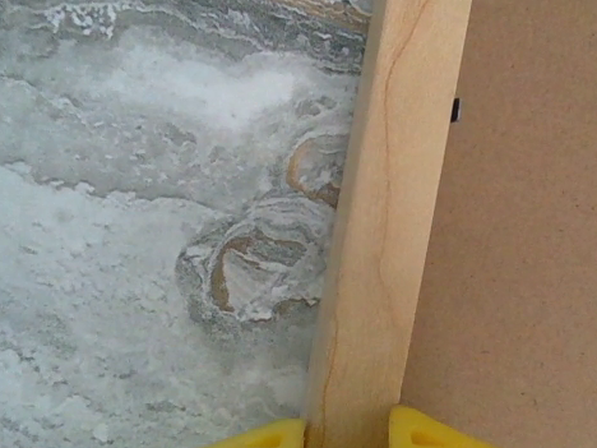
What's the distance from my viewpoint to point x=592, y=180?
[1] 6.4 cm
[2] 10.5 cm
[2]
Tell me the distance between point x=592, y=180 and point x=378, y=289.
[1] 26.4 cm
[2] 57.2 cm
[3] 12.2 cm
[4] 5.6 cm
[4]
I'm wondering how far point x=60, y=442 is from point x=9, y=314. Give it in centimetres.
2.6 cm
